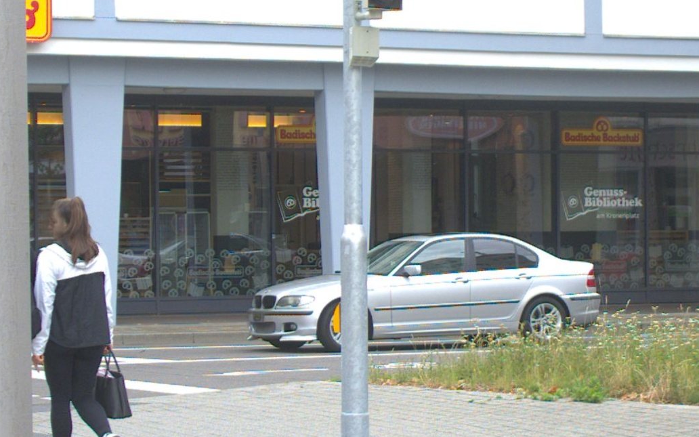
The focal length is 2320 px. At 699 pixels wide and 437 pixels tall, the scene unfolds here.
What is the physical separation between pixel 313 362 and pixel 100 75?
8.57 meters

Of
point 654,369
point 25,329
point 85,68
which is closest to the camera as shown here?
point 25,329

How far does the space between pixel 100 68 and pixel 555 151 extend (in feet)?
31.0

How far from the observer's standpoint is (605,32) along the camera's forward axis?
35.1 meters

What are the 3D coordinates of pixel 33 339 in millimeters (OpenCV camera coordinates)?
(-1683, 636, 12298)

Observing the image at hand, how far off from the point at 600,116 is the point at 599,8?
6434mm

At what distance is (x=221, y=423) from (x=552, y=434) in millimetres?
2854

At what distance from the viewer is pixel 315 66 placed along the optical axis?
111ft

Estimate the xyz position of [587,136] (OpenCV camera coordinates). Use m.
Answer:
(3.96, -1.35, 38.89)

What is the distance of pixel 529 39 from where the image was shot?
34581mm

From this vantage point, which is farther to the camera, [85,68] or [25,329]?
[85,68]

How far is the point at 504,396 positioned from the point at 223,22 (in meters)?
14.6

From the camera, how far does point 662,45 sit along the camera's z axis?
35.5 m

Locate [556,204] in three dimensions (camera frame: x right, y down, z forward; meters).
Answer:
(3.65, -0.24, 41.18)

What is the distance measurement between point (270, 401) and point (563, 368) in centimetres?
248

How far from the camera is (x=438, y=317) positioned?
27.7m

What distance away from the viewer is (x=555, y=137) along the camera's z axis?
135 ft

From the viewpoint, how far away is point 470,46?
3415 centimetres

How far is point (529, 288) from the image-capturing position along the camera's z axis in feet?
92.7

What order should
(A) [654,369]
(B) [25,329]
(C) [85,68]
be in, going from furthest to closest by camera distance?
(C) [85,68], (A) [654,369], (B) [25,329]

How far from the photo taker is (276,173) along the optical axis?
43.6 metres
